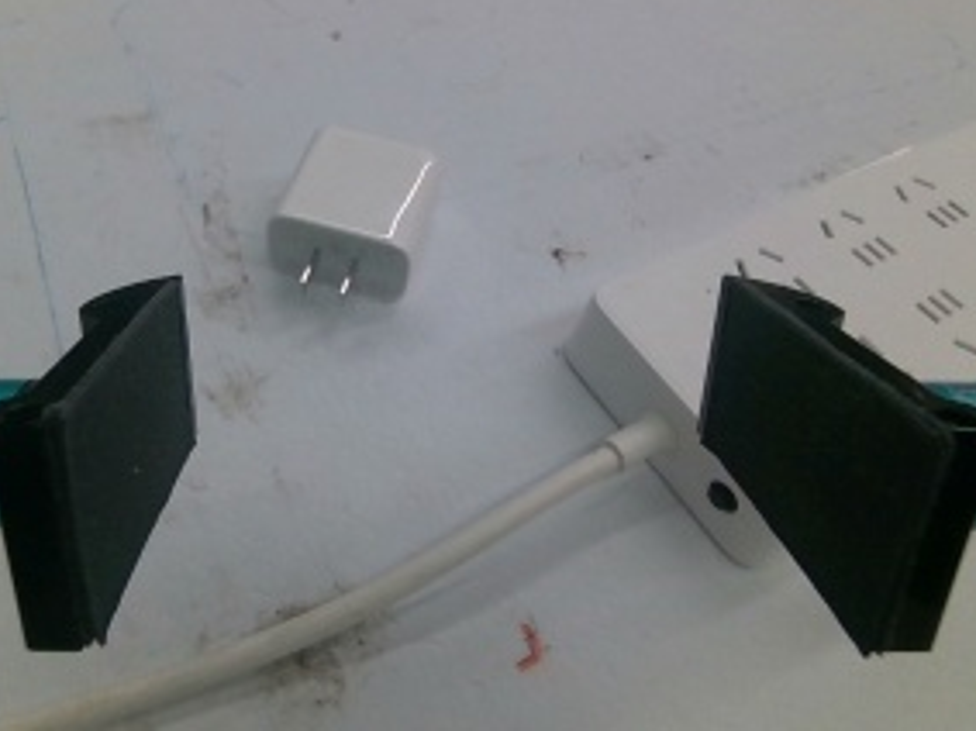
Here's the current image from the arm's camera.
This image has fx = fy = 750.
Operator: Is the white charger seen at x=350, y=222's width under 3 centimetres? Yes or no?
Robot: no
